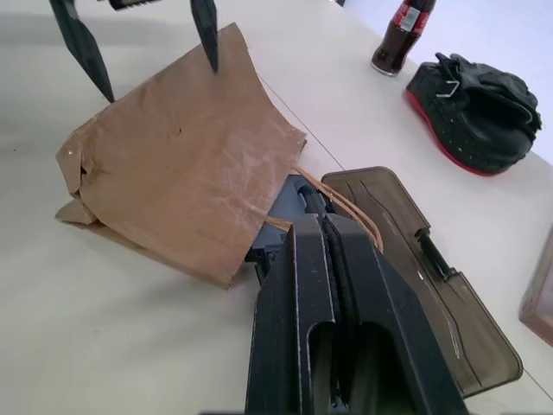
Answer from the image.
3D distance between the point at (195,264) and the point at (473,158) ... 37.2 cm
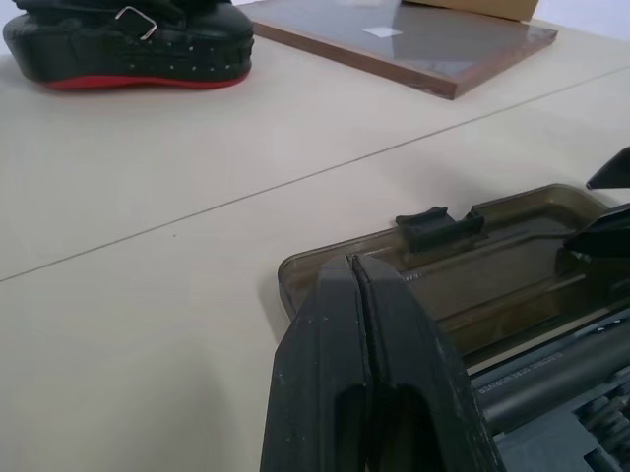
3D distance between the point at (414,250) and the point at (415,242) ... 0.5 cm
